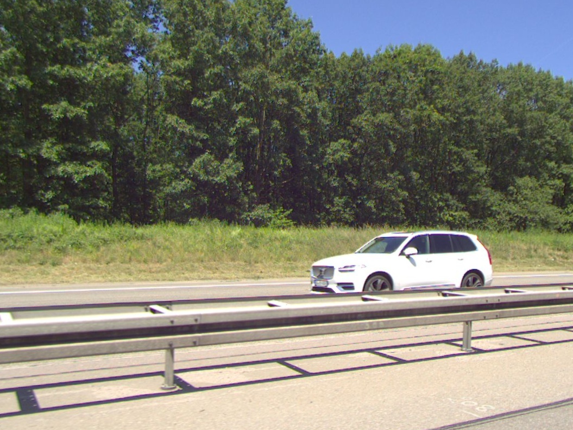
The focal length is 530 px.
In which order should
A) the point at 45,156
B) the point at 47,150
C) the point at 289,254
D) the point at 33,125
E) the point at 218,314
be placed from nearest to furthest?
1. the point at 218,314
2. the point at 289,254
3. the point at 47,150
4. the point at 45,156
5. the point at 33,125

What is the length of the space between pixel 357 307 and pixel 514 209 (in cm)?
5292

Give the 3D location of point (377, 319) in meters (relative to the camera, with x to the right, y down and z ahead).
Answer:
(0.98, 1.09, 5.76)

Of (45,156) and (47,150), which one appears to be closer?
(47,150)

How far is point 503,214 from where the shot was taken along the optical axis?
55.2m

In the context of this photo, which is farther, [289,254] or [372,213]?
[372,213]

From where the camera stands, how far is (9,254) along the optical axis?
73.8 ft

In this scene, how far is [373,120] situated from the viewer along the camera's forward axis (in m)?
47.0

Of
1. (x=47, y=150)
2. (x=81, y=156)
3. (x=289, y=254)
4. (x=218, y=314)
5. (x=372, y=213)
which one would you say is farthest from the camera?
(x=372, y=213)

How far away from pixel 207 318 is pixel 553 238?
4417cm

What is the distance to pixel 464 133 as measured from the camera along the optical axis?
59.8 m

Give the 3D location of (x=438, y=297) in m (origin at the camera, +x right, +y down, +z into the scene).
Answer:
(1.76, 0.92, 6.21)

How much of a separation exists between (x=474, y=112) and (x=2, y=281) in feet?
160

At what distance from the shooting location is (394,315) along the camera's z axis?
5.95 meters

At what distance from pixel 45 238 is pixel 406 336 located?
21.2 meters

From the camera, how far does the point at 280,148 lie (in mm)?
44969

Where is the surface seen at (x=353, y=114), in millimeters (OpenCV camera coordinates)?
(5828, -8352, 46816)

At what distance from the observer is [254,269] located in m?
26.6

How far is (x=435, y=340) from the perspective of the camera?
7.32 meters

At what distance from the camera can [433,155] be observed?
2342 inches

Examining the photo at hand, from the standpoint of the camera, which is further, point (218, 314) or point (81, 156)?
point (81, 156)

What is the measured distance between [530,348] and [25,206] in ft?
104

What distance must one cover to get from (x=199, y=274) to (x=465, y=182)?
39.2 metres
